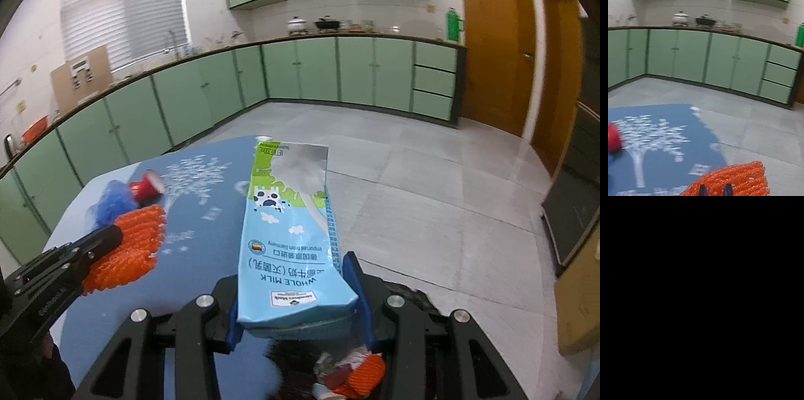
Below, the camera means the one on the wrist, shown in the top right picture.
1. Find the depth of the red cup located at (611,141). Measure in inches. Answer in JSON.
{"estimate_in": 10.4}
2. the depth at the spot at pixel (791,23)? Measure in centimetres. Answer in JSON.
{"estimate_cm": 227.2}
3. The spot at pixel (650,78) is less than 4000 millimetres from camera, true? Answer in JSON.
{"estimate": true}
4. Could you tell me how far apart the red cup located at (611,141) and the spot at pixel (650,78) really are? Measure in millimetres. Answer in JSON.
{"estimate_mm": 2481}
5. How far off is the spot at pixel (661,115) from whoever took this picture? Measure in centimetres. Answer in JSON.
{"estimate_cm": 43.8}
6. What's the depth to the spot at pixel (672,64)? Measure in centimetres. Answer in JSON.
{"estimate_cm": 249.4}
